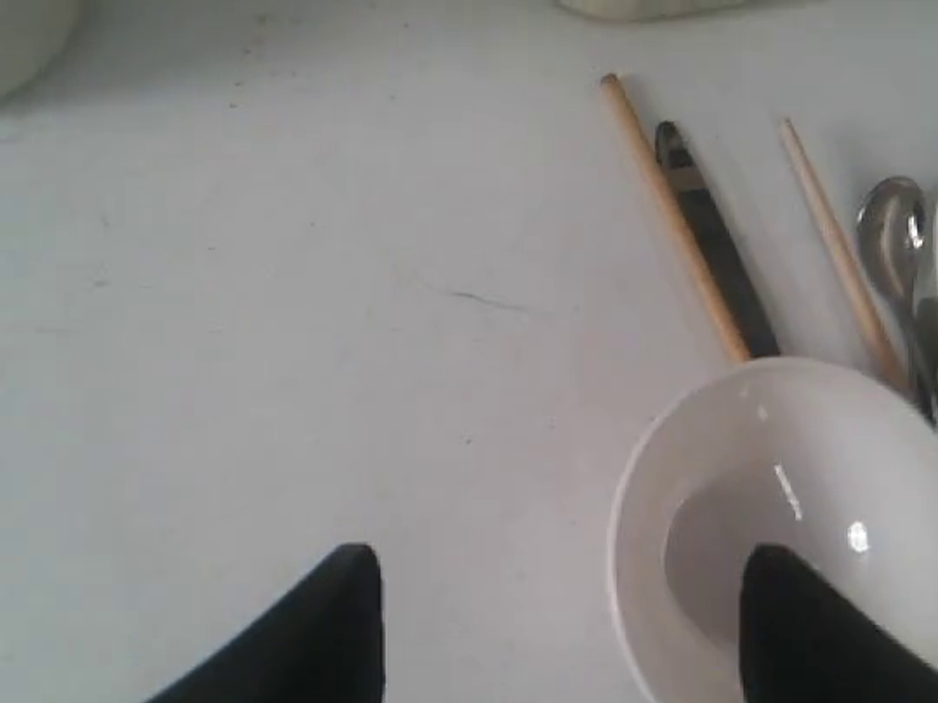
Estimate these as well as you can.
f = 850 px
Operator: How far ahead along the tool axis is the spoon at pixel (893, 209) from the TCP in mm? A rough figure will do. Tell me briefly.
Robot: 219 millimetres ahead.
Operator: From the wrist cam's point of view, where is the spoon at pixel (893, 209) relative to the gripper's aim, horizontally and vertically in mm? A rough figure will do. Answer in a sentence.
Robot: Move the gripper 124 millimetres to the right and 19 millimetres up.
